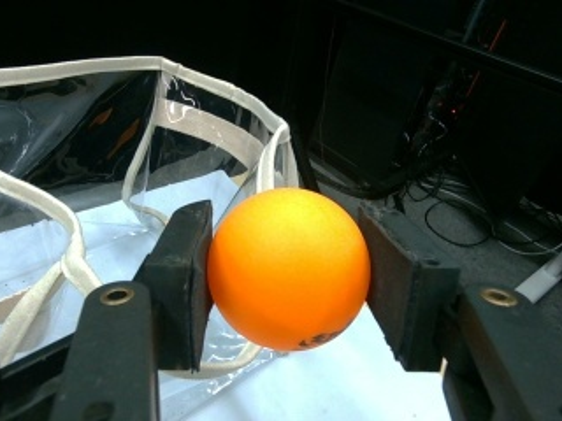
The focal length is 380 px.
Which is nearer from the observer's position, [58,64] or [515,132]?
[58,64]

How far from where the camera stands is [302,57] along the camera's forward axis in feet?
4.304

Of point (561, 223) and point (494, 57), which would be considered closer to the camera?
point (494, 57)

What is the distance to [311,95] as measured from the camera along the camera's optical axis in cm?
148.7

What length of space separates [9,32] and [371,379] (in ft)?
2.797

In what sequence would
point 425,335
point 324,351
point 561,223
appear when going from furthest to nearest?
point 561,223, point 324,351, point 425,335

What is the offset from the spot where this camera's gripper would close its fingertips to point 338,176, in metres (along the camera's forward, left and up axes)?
(1.647, -0.255, 0.162)

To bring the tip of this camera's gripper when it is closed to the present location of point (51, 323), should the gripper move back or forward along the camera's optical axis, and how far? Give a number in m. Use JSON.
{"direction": "forward", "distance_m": 0.052}

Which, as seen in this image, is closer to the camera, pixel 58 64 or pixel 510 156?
pixel 58 64

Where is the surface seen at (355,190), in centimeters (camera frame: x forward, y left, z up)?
(169.1, -32.2, 8.8)

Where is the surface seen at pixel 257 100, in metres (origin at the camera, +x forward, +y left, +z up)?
(0.285, 0.018, 0.082)

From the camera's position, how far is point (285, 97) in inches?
53.79

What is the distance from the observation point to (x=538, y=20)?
1.430 meters

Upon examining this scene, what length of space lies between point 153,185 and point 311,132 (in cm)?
126.5

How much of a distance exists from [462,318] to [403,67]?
4.812 ft

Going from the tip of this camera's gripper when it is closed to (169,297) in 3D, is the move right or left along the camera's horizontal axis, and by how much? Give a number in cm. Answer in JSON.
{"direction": "left", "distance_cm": 2.1}

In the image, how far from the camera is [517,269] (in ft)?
4.888

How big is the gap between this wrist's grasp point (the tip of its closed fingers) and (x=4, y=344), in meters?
0.134

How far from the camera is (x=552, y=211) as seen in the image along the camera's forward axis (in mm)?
1712

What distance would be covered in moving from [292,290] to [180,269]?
0.94 inches

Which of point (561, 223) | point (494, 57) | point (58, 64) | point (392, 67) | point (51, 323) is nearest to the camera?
point (51, 323)

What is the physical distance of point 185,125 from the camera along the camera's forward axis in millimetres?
347

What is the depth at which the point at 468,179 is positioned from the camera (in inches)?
71.84

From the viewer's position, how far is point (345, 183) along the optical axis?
5.653 ft

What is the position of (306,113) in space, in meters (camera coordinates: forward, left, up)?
(1.535, -0.099, 0.389)

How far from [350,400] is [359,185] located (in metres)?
1.456

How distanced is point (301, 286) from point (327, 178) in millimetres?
1690
